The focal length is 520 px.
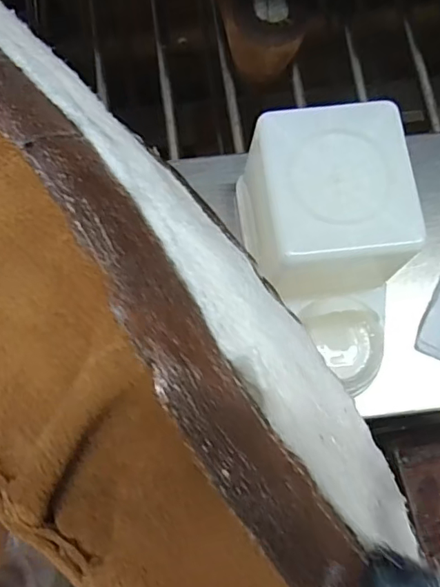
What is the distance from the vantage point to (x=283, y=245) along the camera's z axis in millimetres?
335

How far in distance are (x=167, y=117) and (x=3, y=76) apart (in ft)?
1.393

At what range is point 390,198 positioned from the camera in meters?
0.345

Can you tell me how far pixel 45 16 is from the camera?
0.851 metres

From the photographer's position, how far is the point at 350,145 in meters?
0.354

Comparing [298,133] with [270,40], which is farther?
[270,40]

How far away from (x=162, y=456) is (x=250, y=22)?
0.494 m

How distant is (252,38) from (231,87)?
0.177ft

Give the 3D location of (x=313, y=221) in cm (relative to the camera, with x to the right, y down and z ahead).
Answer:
(5.7, -4.4, 33.5)

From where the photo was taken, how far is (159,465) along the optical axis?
0.078 m

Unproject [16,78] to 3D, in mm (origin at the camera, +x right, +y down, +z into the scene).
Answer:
(-45, -47, 114)

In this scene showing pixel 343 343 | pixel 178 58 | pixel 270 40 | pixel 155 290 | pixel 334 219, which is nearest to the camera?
pixel 155 290

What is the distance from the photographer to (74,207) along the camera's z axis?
96 mm

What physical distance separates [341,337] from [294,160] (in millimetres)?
138

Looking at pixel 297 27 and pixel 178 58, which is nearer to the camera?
pixel 297 27

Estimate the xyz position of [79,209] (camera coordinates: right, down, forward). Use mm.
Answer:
(-26, -15, 97)

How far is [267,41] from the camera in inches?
19.24

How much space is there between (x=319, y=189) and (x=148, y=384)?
0.285 meters

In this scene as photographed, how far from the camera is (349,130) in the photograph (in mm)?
357

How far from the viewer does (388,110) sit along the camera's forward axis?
0.364m

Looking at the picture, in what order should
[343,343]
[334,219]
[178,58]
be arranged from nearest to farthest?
1. [334,219]
2. [343,343]
3. [178,58]

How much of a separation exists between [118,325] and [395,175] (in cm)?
30.9
